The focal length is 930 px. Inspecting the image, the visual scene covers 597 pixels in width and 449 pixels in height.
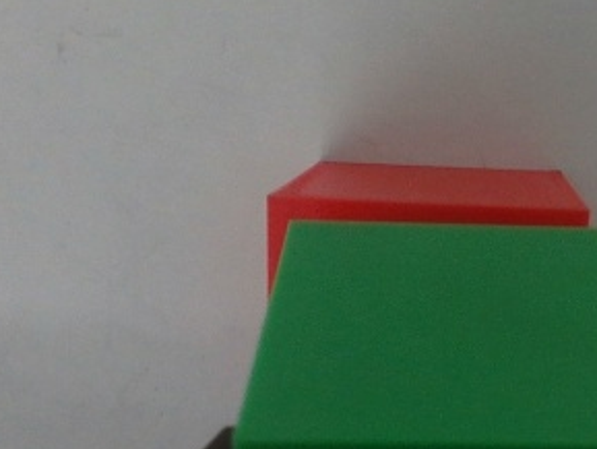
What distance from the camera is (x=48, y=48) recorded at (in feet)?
0.663

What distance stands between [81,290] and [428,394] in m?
0.132

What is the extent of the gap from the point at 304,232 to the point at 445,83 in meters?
0.069

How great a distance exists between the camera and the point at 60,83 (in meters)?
0.203

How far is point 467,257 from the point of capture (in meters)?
0.126

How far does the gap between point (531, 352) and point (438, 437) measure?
0.021 metres

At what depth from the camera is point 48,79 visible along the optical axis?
0.204m

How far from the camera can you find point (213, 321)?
208mm

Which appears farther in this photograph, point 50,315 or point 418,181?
point 50,315

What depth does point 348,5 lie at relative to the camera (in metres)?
0.189

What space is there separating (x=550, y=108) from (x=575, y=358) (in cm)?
9.5

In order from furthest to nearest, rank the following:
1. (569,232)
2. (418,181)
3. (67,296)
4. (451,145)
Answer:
(67,296) > (451,145) > (418,181) > (569,232)

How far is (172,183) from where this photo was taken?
0.667 feet

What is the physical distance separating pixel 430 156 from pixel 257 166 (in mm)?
37

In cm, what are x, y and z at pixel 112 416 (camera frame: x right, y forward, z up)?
(-4.1, 21.7, -4.3)

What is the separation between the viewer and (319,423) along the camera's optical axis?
0.299 feet

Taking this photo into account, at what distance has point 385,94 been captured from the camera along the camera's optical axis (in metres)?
0.191

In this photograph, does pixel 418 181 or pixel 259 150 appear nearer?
pixel 418 181

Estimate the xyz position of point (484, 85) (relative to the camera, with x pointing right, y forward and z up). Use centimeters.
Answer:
(3.8, 18.8, 2.8)

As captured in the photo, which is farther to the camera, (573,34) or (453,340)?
(573,34)

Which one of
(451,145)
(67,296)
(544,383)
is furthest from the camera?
(67,296)

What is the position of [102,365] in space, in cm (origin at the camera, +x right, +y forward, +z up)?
(-4.3, 21.5, -3.1)
